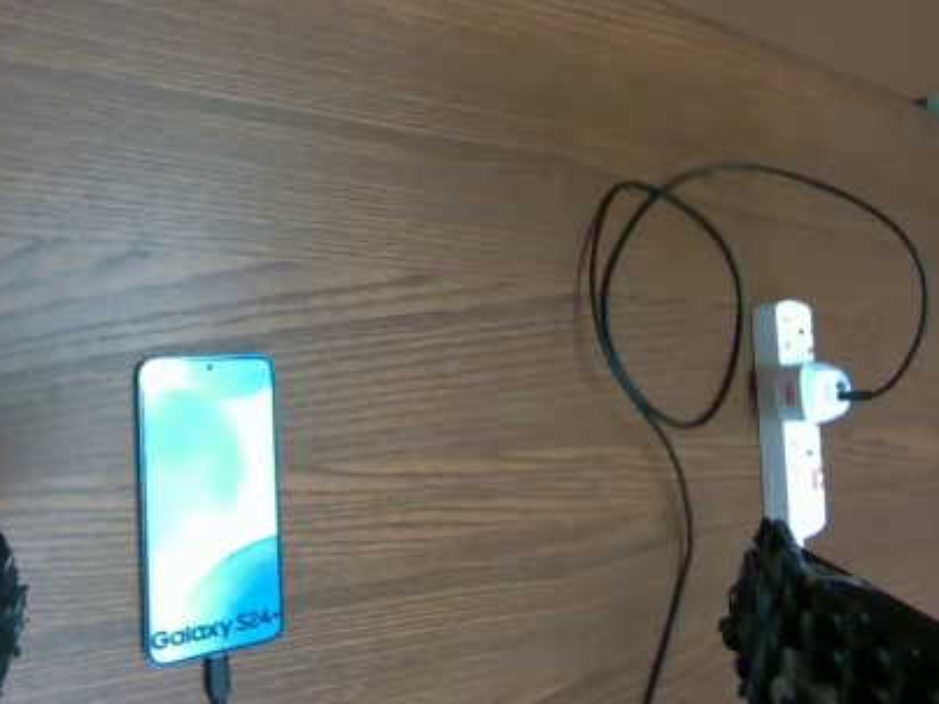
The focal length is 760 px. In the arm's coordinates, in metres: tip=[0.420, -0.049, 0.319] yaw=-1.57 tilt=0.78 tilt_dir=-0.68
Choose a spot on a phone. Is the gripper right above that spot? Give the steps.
Phone: pixel (208, 430)
Going straight down, the gripper lands at: (31, 441)
Offset right in the image ≈ 0.087 m
Offset up in the image ≈ 0.005 m
Image right, in the arm's axes = (cos(yaw), sin(yaw)) = (cos(-1.57), sin(-1.57)) = (0.001, -1.000)
Image up, in the arm's axes = (-sin(yaw), cos(yaw)) = (1.000, 0.001)
Move = offset right * image right + offset up * image up = 0.087 * (0.001, -1.000) + 0.005 * (1.000, 0.001) = (0.005, -0.087) m
Target = tip + move = (0.420, -0.049) + (0.005, -0.087) = (0.425, -0.136) m
Distance to move = sqrt(0.005^2 + (-0.087)^2) = 0.087 m
Lined up (within 0.02 m)? 0.087 >= 0.02, so no
